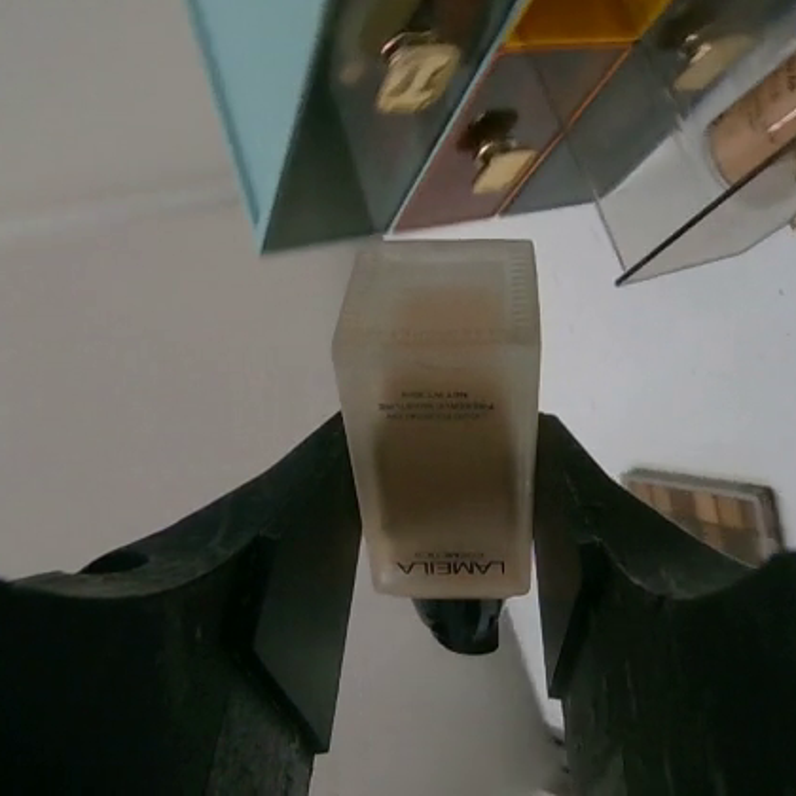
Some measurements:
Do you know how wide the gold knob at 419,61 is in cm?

2.5cm

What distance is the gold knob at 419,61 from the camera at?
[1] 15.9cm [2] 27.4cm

2

